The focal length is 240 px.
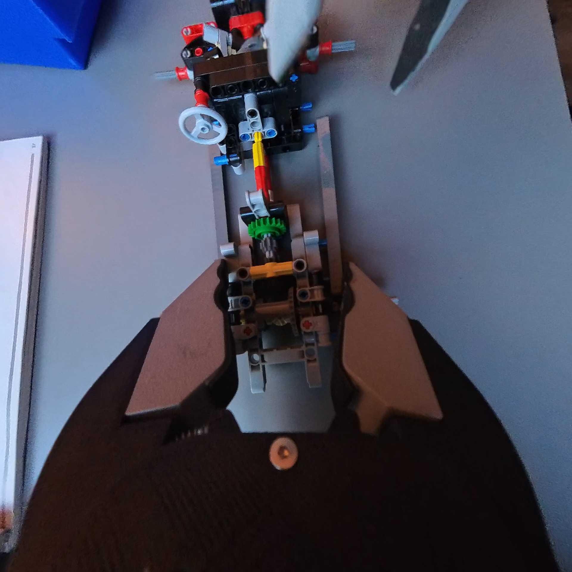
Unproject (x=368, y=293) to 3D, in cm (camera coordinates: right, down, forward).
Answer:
(3.6, 0.3, 10.4)

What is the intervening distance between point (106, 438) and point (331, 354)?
4.66 inches

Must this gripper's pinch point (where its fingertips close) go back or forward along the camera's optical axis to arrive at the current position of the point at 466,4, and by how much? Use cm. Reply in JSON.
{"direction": "forward", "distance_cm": 1.9}

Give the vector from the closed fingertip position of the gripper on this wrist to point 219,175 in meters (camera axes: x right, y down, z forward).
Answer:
(-0.045, -0.061, 0.011)

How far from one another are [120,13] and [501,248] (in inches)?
13.05

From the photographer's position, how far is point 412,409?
0.202ft

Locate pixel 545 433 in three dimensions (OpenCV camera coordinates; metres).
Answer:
(0.148, 0.084, 0.137)

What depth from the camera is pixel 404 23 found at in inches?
6.80

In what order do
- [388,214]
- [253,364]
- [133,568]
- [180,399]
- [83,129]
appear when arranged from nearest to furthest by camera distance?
[133,568]
[180,399]
[253,364]
[388,214]
[83,129]

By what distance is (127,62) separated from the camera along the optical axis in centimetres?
18.5

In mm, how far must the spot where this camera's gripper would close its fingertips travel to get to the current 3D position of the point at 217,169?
81

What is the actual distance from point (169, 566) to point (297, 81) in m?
0.176

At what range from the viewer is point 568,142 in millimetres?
155

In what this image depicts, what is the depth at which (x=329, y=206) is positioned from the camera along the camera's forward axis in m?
0.153

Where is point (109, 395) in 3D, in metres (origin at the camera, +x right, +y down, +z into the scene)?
(-0.048, 0.029, 0.065)

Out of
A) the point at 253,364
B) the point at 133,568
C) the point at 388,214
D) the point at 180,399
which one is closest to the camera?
the point at 133,568

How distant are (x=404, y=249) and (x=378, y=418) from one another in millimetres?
121

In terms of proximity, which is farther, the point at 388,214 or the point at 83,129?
the point at 83,129

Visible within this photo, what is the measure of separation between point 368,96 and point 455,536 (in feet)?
0.719

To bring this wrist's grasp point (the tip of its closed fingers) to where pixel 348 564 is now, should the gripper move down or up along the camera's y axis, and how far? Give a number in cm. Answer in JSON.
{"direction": "down", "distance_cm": 5.8}

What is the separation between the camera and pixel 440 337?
14.7cm

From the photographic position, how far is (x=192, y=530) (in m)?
0.040

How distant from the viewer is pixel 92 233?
0.559 ft

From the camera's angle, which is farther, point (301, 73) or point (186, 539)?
point (301, 73)

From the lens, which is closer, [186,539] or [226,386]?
[186,539]

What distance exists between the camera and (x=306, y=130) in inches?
6.26

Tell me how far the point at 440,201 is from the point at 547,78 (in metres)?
0.113
